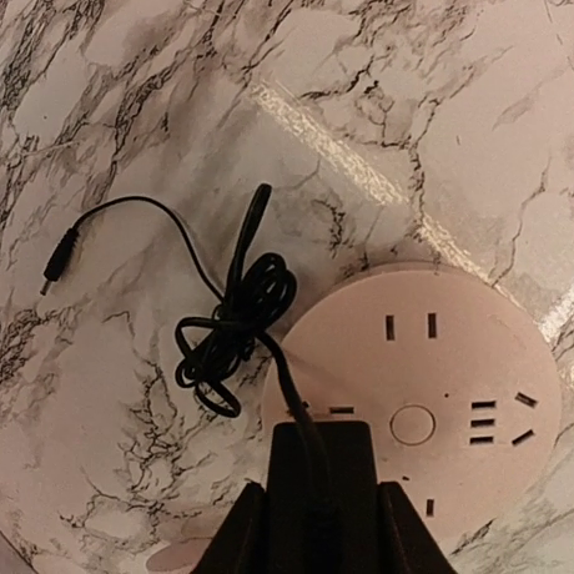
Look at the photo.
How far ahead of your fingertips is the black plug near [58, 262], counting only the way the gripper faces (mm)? 100 mm.
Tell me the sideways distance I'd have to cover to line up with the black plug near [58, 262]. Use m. Best guess: 0.126 m to the left.
